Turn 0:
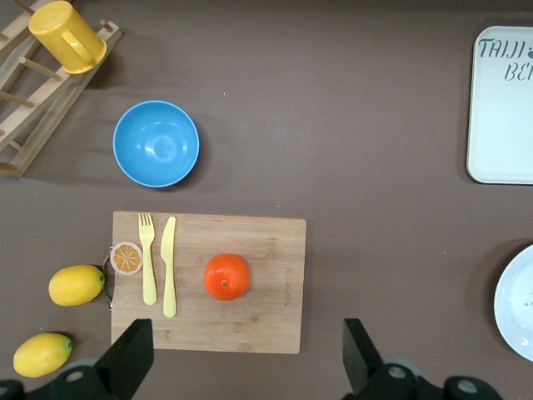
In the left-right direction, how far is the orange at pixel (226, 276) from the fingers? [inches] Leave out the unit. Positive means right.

-2.2

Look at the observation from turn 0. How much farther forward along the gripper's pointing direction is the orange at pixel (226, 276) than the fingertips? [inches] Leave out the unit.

12.9

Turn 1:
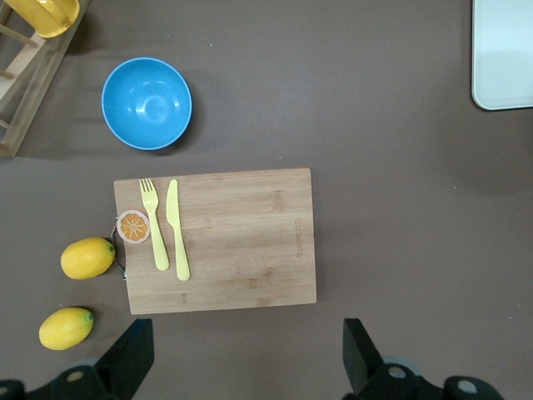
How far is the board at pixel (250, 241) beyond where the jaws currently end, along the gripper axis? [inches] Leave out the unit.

15.2

